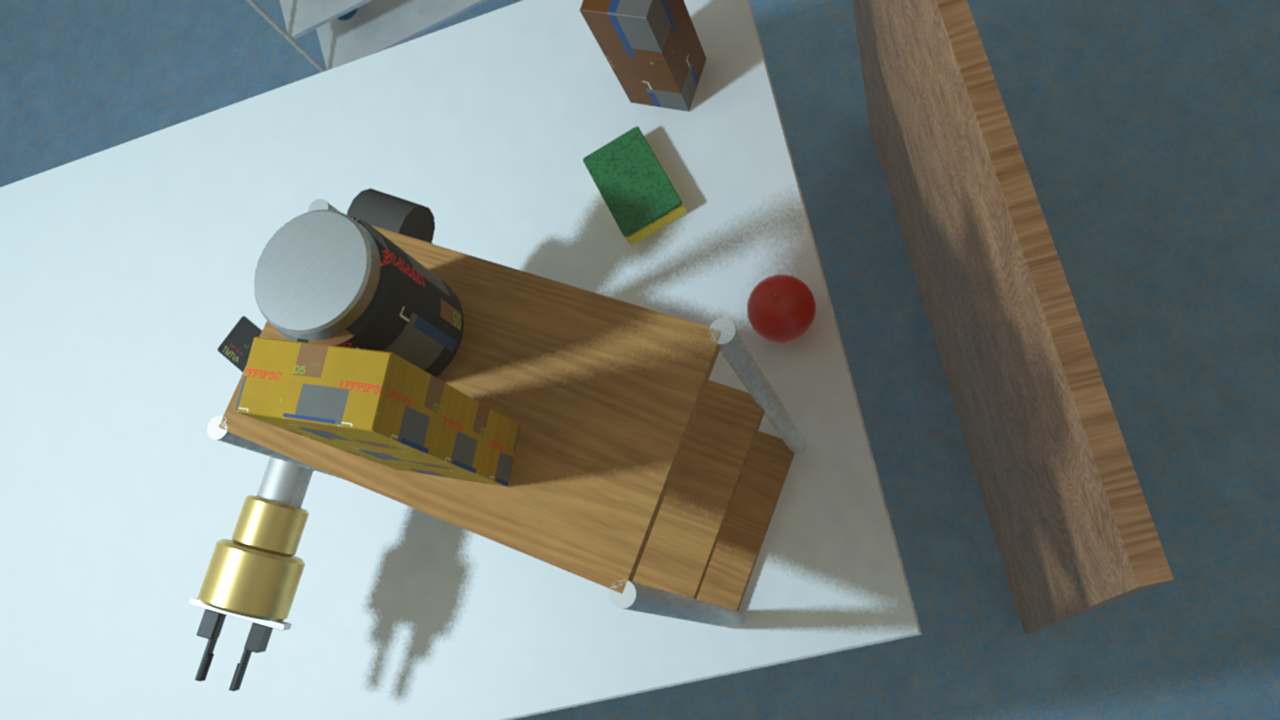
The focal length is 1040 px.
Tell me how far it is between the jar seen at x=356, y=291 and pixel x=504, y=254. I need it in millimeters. approximately 592 millimeters
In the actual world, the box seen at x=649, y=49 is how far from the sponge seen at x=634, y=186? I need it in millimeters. approximately 151 millimeters
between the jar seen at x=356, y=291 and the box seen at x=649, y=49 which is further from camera the box
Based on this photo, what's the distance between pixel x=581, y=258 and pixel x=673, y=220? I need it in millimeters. approximately 114 millimeters
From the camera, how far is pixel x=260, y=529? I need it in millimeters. approximately 971 millimeters
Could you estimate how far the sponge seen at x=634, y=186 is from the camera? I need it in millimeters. approximately 1154 millimeters
